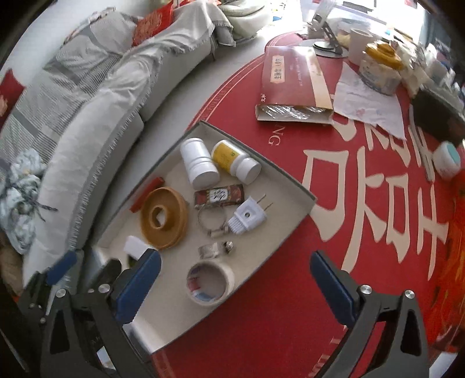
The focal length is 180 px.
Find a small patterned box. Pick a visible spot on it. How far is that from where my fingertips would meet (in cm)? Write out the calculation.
Where the fingertips would meet: pixel (235, 248), depth ≈ 12.9 cm
Small patterned box: pixel (219, 195), depth ≈ 22.4 cm
Ahead = object depth - fingertip depth = 22.4 - 12.9 = 9.5 cm
Right of the fingertips ≈ -1.9 cm
Down from the fingertips ≈ -4.0 cm
Straight-line distance = √(ahead² + right² + down²) = √(9.5² + (-1.9)² + (-4.0)²) = 10.5 cm
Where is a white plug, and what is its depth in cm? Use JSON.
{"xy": [248, 217], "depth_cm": 20.0}
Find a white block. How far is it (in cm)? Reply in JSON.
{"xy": [135, 247], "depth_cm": 19.5}
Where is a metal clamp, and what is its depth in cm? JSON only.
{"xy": [211, 224], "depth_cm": 22.6}
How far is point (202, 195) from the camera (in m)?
0.23
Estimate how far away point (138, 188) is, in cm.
24.7
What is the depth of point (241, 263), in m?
0.20
